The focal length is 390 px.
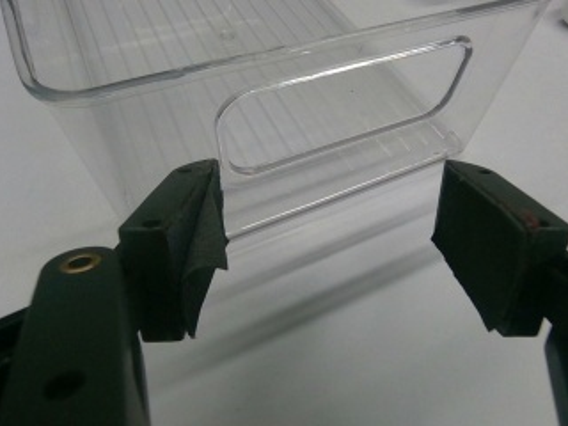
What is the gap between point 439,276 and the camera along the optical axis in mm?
147

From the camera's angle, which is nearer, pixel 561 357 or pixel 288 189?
pixel 561 357

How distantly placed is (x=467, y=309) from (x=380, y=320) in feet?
0.112

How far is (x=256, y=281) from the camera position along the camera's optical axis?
0.145 m

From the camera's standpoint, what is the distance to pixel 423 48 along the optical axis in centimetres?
11.4

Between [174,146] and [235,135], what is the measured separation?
0.081 metres

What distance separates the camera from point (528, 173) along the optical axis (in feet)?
0.582

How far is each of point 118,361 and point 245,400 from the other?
7.9cm

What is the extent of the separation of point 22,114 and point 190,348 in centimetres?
14.3

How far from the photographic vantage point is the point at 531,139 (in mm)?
190

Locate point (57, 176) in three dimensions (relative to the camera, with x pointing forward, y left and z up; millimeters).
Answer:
(170, 95, 15)

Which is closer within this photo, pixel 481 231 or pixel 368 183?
pixel 481 231

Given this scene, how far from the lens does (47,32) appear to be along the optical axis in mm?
226

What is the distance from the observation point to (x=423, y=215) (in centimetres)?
16.3

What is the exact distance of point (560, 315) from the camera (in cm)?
6.9

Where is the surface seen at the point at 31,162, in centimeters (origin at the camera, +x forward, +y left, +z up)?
(17.4, 10.9, 2.2)

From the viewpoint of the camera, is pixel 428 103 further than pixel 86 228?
Yes
